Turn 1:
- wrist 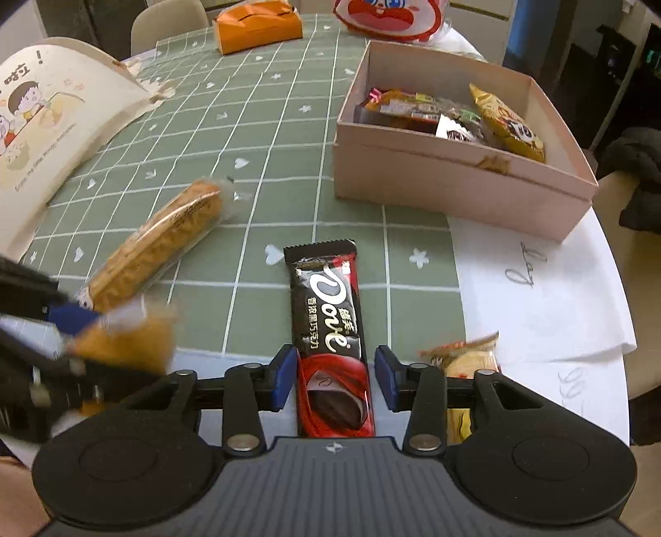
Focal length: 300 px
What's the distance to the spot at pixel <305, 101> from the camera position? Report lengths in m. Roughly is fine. Around 0.31 m.
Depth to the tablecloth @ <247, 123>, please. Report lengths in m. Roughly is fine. Around 0.29 m.
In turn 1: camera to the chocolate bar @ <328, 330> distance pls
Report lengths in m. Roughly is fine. Around 0.16 m.
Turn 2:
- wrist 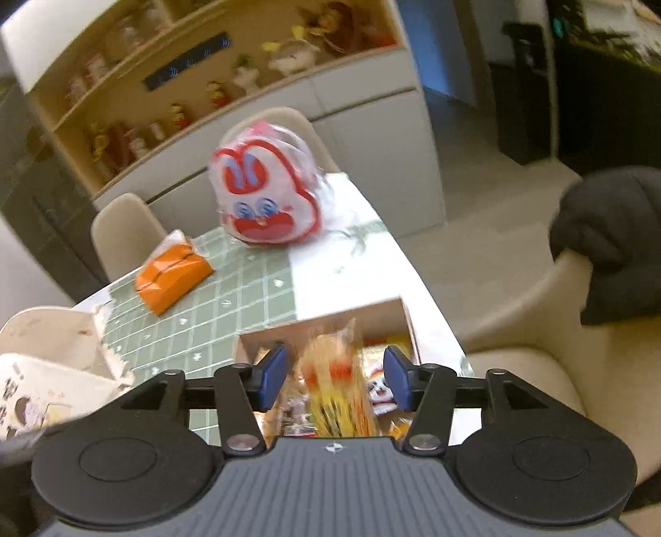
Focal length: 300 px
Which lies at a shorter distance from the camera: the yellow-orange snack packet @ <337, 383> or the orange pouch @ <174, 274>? The yellow-orange snack packet.
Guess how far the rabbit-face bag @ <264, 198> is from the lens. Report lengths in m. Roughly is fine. Around 0.48 m.
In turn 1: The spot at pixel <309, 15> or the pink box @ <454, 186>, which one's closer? The pink box @ <454, 186>.
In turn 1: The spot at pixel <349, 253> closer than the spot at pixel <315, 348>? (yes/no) No.
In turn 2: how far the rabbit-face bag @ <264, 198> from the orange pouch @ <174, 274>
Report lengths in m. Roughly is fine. Around 0.23 m.
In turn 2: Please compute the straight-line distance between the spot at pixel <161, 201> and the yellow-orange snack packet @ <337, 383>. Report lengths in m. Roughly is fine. Around 1.40 m.
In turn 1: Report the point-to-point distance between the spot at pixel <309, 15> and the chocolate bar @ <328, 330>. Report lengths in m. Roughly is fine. Around 0.68 m.
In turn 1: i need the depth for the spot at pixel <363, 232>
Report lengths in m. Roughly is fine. Around 0.21 m.
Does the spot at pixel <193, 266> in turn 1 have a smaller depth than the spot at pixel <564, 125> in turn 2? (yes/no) Yes.
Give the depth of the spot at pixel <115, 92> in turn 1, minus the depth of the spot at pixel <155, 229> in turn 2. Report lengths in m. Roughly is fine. -0.94 m.
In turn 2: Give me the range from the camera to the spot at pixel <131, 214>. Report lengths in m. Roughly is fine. Around 1.18 m.
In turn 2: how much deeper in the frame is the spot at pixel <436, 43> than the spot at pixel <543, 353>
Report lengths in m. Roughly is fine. Around 1.80 m.
